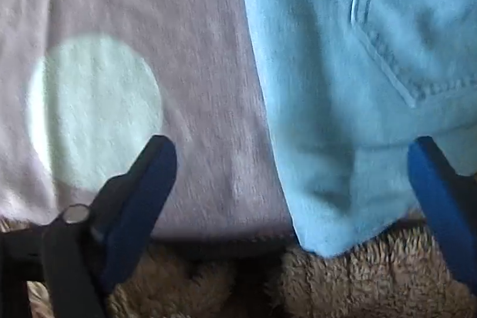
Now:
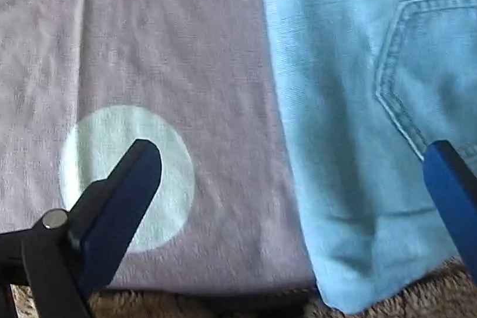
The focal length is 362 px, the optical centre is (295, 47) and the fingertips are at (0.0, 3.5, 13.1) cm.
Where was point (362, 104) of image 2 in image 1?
[337, 32]
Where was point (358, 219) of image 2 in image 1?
[333, 150]
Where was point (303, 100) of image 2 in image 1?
[274, 24]
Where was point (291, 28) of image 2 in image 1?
out of view
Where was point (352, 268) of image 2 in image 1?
[329, 204]
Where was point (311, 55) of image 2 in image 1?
out of view
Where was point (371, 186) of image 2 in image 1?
[348, 115]
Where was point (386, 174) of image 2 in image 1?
[363, 104]
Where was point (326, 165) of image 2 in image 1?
[299, 92]
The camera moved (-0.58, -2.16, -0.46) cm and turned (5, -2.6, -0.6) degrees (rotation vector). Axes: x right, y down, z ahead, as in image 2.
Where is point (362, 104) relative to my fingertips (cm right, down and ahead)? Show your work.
Match in image 1: (337, 32)
Lens distortion: small
With the camera's turn undone = (337, 32) rotated by (-5, 2.6, 0.6) degrees = (354, 64)
Shift in y = 64 - 104 = -40 px
Pixels from centre = 64 - 47 = 17 px
Depth = (focal length * move down - pixels from centre * move ahead) / shift = (362 * (-2.16) - 17 * (-0.46)) / (-40) = (-781.92 - (-7.82)) / (-40) = -774.1 / (-40) = 19.4 cm
Right of the camera = (x - centre x) * depth / focal length = (362 - 295) * 19.4 / 362 = 3.6 cm
Down from the camera = (y - centre y) * depth / focal length = (104 - 47) * 19.4 / 362 = 3.1 cm
Offset = (right, down, depth) - fingertips = (3.6, 3.1, 19.4) - (0.0, 3.5, 13.1) = (3.6, -0.4, 6.3) cm
Would closing now pinch that exact spot? no
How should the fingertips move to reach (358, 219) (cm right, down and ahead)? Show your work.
Match in image 1: (333, 150)
Lens distortion: too large to triangulate
Depth by eye: about 16.0 cm
Right of the camera: about 3.0 cm
Down from the camera: about 8.3 cm
Offset = (right, down, depth) - fingertips = (3.0, 8.3, 16.0) - (0.0, 3.5, 13.1) = (3.0, 4.8, 2.9) cm
Would closing now pinch that exact spot? no
